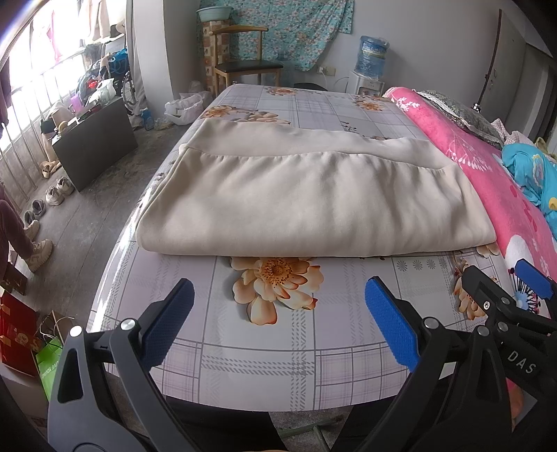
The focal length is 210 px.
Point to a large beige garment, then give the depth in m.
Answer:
[306,198], 0.223 m

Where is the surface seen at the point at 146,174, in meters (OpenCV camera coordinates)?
(-0.766, -0.271, 1.034)

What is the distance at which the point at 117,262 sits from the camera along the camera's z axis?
0.657 feet

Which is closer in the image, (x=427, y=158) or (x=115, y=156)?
(x=427, y=158)

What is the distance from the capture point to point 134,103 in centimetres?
138.8

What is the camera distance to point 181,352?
154 mm

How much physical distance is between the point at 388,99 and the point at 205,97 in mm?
1406

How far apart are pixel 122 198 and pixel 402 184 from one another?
3.979 ft

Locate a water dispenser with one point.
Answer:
(371, 63)

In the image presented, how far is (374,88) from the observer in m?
1.48

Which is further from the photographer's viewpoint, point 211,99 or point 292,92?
point 211,99

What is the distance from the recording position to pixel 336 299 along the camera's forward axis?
0.20 metres

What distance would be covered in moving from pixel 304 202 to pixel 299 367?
16.1cm

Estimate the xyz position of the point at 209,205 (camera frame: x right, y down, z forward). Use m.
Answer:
(-0.079, -0.018, 0.232)

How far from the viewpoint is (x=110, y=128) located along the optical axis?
3.086ft

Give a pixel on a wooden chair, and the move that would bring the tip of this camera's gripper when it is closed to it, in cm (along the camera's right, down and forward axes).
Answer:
[244, 63], offset (-25.7, -118.4, 109.4)

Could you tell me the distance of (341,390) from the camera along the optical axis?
0.14 meters

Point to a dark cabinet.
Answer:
(94,143)

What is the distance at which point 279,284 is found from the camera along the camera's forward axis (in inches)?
8.13

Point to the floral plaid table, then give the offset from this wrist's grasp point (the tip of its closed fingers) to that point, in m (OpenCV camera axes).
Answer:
(265, 358), offset (-0.013, 0.085, 0.028)

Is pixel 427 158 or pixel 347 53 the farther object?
pixel 347 53

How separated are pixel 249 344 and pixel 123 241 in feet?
0.66
